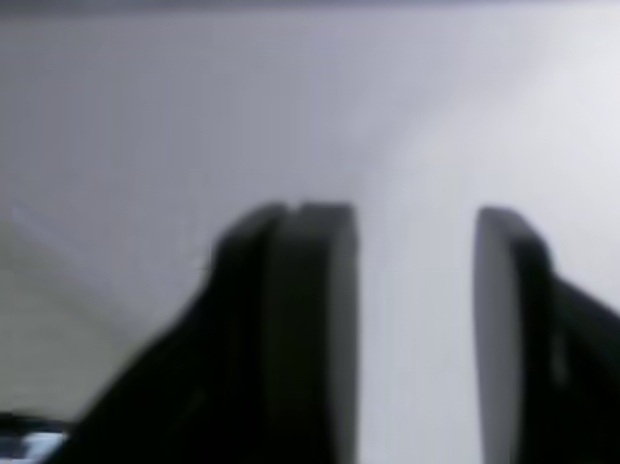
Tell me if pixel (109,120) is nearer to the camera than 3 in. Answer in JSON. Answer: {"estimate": false}
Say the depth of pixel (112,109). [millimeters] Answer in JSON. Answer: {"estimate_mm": 177}
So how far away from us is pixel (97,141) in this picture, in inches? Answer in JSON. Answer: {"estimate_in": 7.0}
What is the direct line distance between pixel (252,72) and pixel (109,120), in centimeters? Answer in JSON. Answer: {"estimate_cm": 3.0}
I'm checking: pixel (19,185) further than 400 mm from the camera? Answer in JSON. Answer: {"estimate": false}
